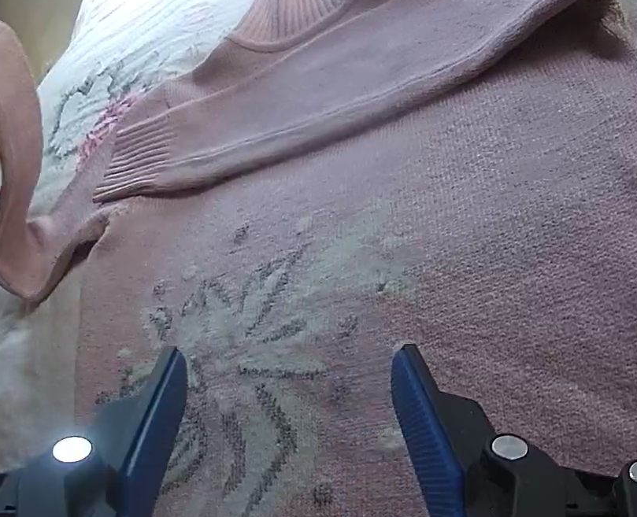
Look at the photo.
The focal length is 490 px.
1. Of the spot at pixel column 621, row 378 and the spot at pixel column 157, row 186, which sits deeper in the scene?
The spot at pixel column 157, row 186.
2. Of the spot at pixel column 45, row 409 and the spot at pixel column 111, row 0, which sits deeper in the scene?
The spot at pixel column 111, row 0.
3. Of the spot at pixel column 522, row 289 and the spot at pixel column 55, row 96, which sits deeper in the scene?
The spot at pixel column 55, row 96.
4. Give me the direct distance from the spot at pixel column 111, row 0 to the spot at pixel column 157, row 186.
745 mm.
